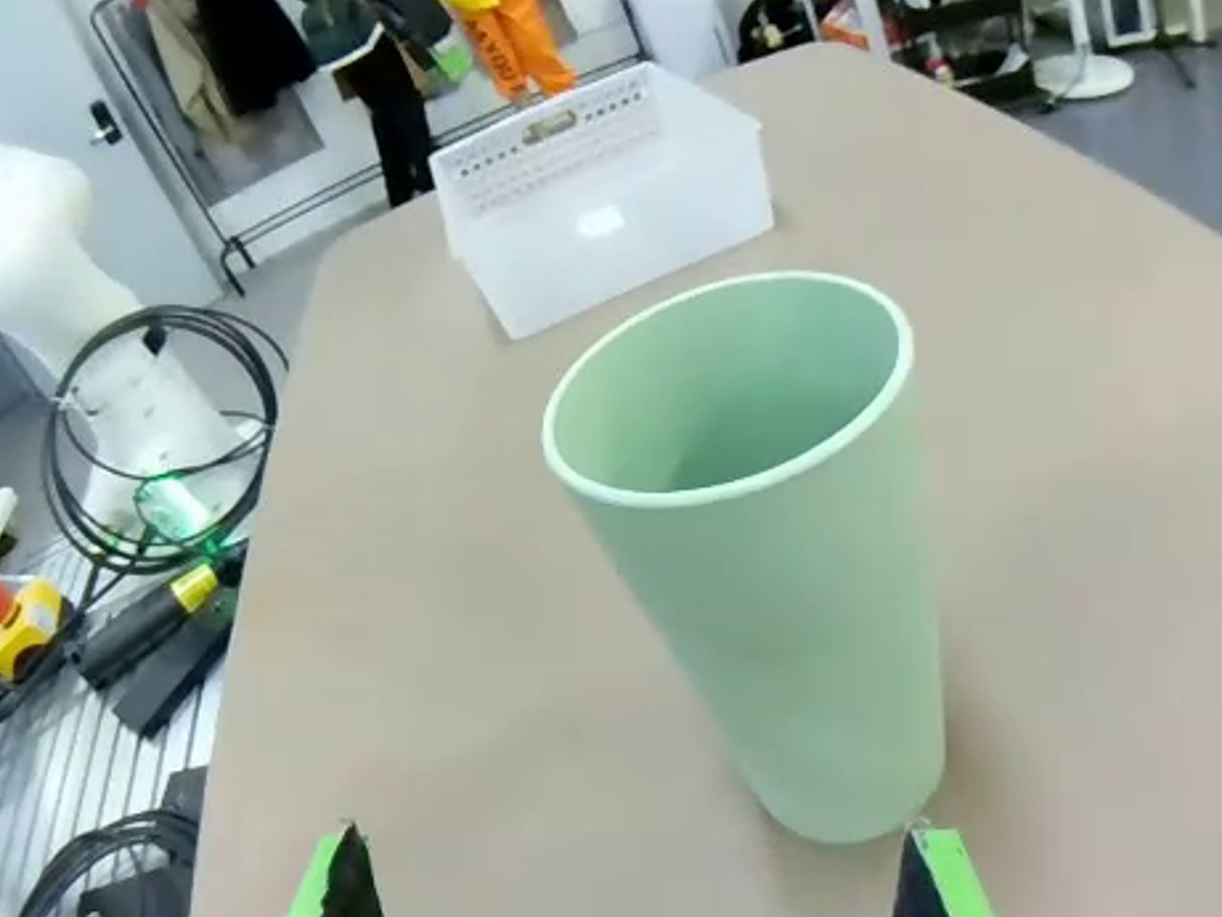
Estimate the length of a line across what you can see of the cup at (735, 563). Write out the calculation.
Real size ≈ 7.3 cm
Endpoints: (620, 574), (929, 547)
Size in the image = sqrt((929 - 620)^2 + (574 - 547)^2) = 310 px
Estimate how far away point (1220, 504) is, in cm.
32.9
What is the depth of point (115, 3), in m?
2.884
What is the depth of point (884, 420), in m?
0.184
